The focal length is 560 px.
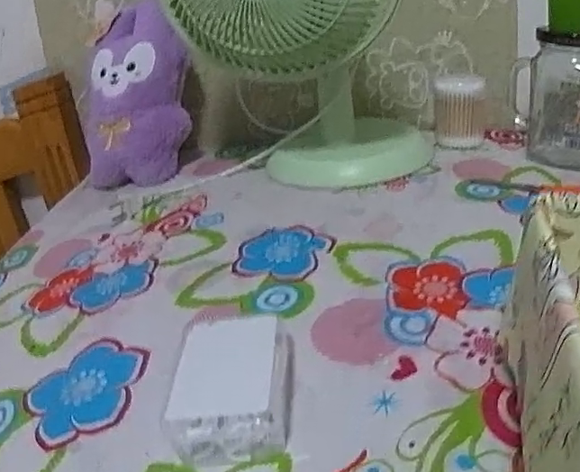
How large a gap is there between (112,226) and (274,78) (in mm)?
210

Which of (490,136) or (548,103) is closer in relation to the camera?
(548,103)

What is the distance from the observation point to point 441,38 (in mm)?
613

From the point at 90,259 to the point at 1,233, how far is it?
0.403m

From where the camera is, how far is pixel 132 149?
60.5 centimetres

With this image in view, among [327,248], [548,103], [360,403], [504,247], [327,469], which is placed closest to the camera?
[327,469]

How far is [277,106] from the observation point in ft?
2.238

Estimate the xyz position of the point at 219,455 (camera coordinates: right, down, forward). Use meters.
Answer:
(-0.036, 0.103, 0.251)

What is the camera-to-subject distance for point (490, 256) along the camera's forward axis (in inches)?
14.78

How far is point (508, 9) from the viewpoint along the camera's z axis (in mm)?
581

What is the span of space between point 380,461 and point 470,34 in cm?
53.3

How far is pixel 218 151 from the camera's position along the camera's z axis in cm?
68.3

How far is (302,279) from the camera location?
384 mm

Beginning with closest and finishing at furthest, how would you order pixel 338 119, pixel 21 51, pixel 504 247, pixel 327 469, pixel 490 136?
1. pixel 327 469
2. pixel 504 247
3. pixel 338 119
4. pixel 490 136
5. pixel 21 51

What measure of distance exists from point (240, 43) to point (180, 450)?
333 millimetres

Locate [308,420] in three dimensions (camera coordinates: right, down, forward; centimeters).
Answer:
(0.8, 9.1, 26.4)

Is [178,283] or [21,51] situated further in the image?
[21,51]

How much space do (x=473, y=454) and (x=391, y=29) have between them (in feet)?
1.721

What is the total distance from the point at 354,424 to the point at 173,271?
222 mm

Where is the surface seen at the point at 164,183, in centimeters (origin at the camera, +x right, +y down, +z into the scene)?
(-14.3, -6.3, 62.1)

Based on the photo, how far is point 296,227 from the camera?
460mm

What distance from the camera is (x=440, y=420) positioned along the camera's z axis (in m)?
0.248

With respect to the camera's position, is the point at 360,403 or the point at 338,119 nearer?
the point at 360,403
